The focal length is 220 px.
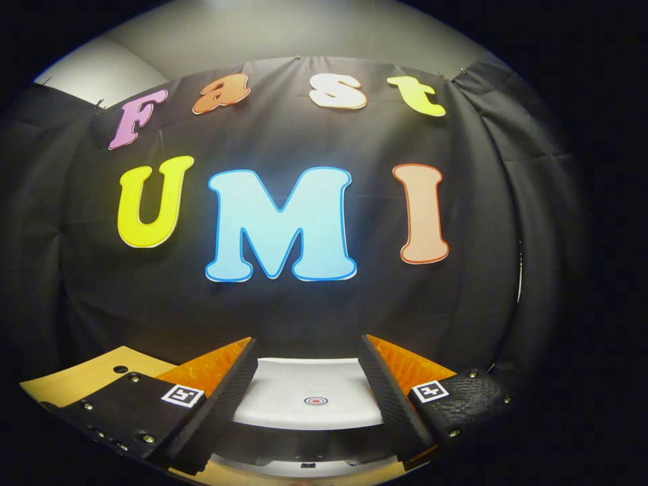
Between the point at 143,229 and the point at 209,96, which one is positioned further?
the point at 209,96

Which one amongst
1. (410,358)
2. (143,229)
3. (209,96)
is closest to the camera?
(410,358)

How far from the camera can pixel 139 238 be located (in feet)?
1.41

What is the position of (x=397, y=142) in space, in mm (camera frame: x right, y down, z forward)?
(211, -319, 516)

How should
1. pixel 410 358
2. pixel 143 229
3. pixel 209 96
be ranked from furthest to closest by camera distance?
pixel 209 96 → pixel 143 229 → pixel 410 358

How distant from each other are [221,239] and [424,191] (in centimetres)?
52.5

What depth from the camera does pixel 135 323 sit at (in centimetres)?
42.4

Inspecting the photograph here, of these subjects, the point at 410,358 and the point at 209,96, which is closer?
the point at 410,358

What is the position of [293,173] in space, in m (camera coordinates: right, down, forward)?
(-0.070, -0.188, 0.480)

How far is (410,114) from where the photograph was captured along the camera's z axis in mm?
531

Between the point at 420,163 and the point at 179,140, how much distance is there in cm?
71.0

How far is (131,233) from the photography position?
1.396 feet

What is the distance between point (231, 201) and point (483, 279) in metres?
0.73

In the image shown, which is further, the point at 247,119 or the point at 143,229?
the point at 247,119

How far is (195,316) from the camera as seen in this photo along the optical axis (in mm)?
442

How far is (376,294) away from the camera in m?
0.49

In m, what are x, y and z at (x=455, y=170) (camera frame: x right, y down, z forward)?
(0.402, -0.249, 0.530)

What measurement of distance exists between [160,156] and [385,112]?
0.70m

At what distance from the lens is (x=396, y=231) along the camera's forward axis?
0.50m

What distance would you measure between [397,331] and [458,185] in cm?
49.7

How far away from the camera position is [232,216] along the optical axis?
0.45 m

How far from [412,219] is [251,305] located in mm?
457

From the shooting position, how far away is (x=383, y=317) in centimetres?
49.1
